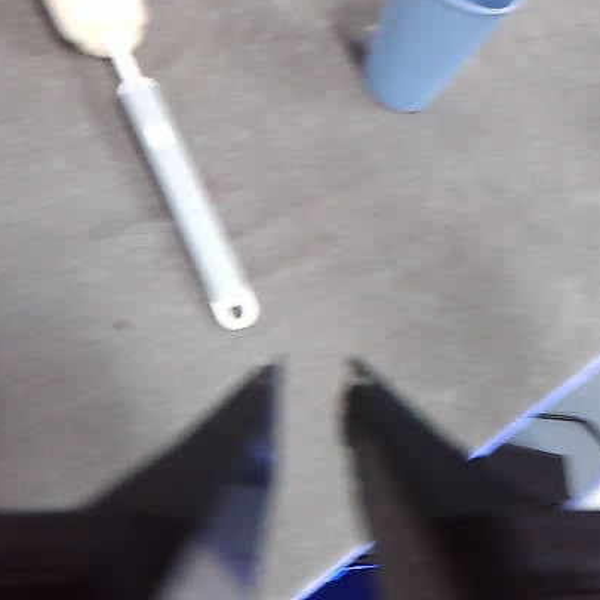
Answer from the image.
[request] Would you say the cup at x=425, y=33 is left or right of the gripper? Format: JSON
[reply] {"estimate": "right"}
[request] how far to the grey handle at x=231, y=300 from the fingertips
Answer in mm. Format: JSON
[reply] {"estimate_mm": 234}
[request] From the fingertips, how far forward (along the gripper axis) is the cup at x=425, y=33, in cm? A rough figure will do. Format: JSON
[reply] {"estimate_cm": 34}
